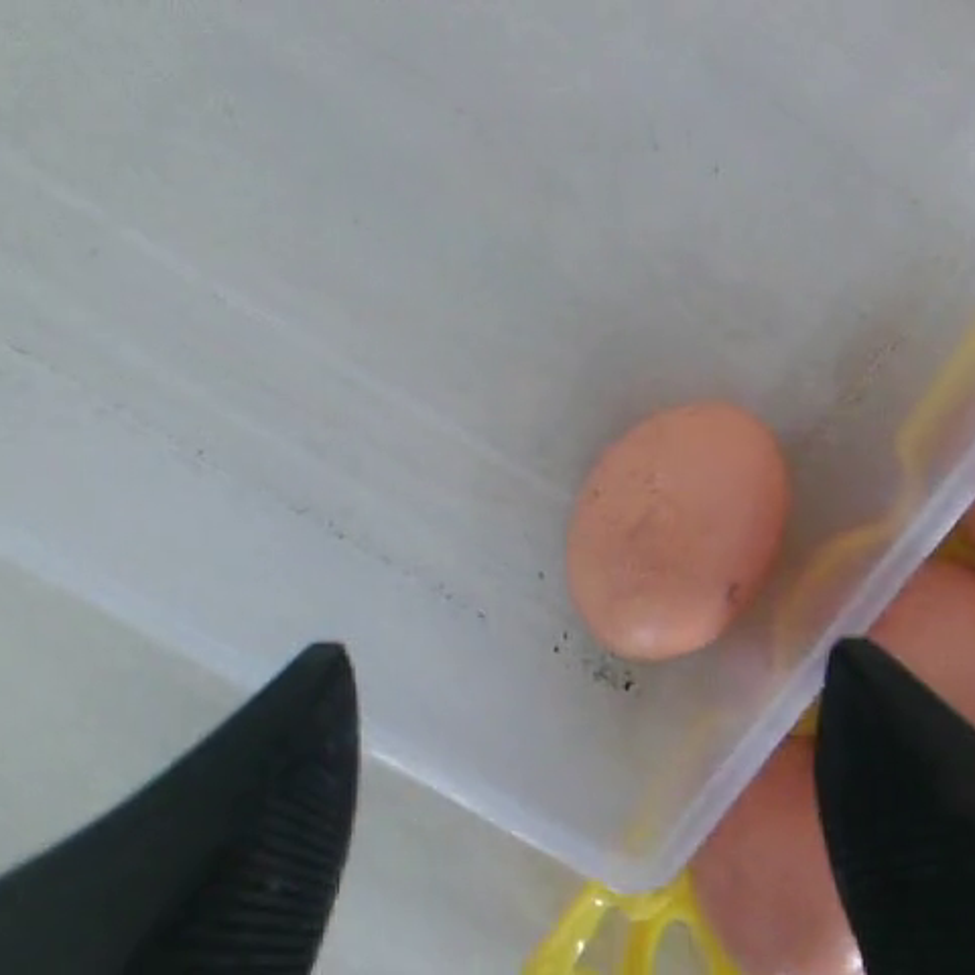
(1) My fingers vs the brown egg at (683, 506): how far apart, left to right? (Unit: centimeters)
Solution: right by 1.8
(2) Depth to the brown egg at (683, 506), please. (Unit: centimeters)
Solution: 18.7
